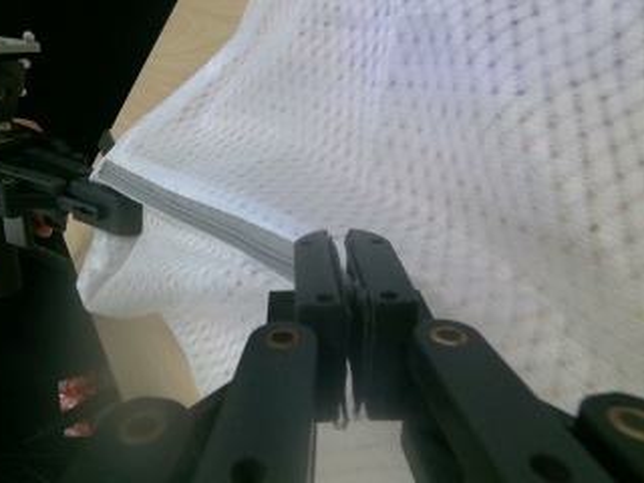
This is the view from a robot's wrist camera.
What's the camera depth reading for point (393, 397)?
~8.0 centimetres

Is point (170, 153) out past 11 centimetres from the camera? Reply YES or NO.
YES

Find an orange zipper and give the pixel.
not visible

